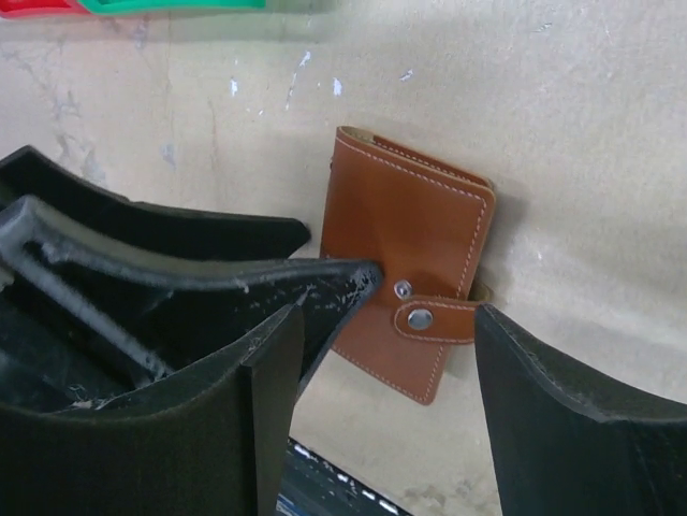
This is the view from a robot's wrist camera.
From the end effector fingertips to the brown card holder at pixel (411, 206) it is 50 mm.
